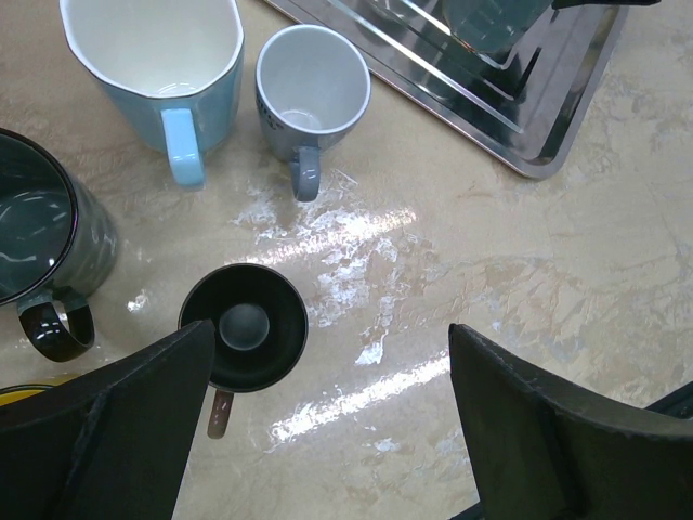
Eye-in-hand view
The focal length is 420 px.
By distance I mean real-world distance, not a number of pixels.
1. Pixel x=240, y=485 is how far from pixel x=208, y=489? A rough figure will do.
Somewhere around 2 centimetres.
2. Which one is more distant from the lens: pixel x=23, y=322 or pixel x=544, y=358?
Pixel x=544, y=358 sits farther back.
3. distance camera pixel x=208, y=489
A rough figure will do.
That's 28 centimetres.
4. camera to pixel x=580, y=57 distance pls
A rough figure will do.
I'd say 42 centimetres.
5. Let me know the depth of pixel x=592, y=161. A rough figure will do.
I'd say 40 centimetres.
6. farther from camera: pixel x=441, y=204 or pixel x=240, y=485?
Pixel x=441, y=204.
